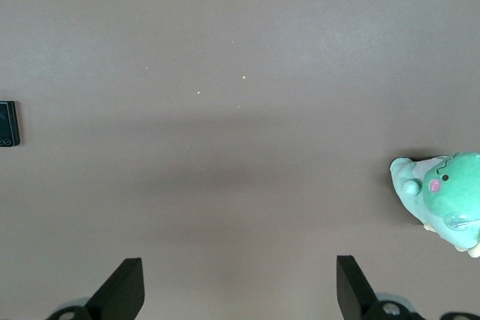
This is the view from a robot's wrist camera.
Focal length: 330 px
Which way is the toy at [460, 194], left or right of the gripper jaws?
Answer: right
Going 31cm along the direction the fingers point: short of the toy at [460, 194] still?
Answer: no
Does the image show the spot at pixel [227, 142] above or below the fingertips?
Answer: above
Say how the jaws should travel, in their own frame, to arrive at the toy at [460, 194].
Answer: right by 25.5cm, down by 3.0cm, forward by 22.9cm
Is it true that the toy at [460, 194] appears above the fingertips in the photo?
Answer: yes
